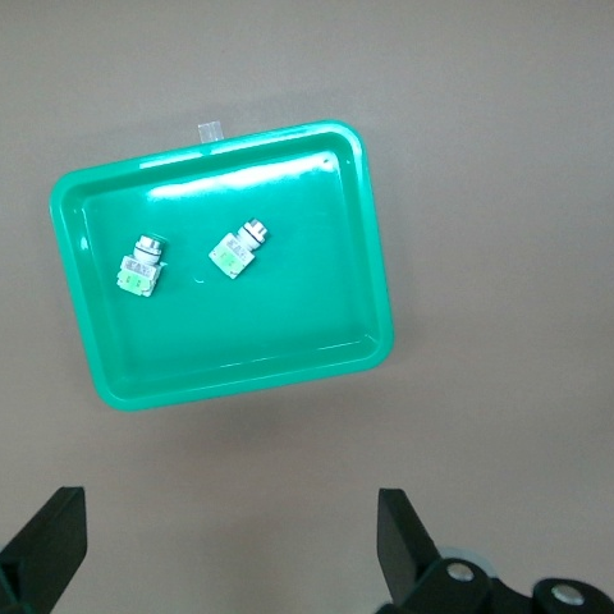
**Question:** sideways + vertical offset from gripper axis to the green tray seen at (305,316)
**Answer:** I'd say 55 mm to the right and 23 mm up.

**Question:** What forward distance along the gripper's axis separates the fingertips from the green tray?
**Answer:** Roughly 398 mm ahead of the tips.

